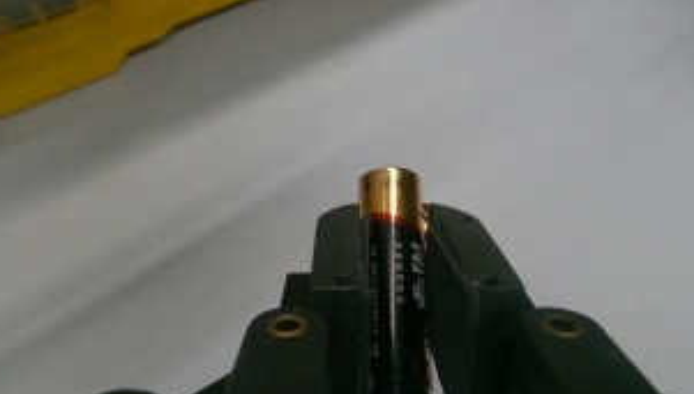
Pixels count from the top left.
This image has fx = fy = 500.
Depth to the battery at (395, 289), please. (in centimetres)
9.0

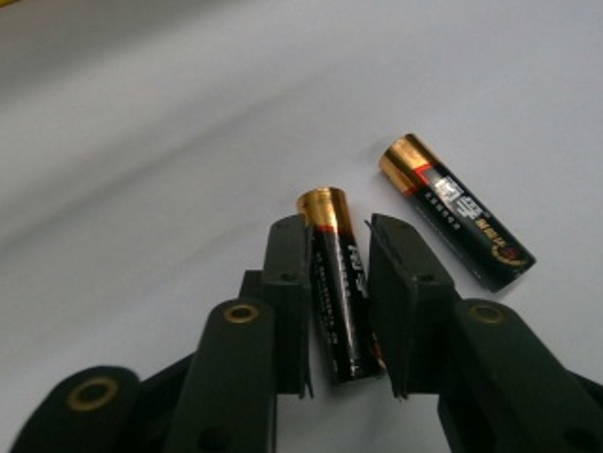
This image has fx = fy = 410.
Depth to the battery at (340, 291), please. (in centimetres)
9.2

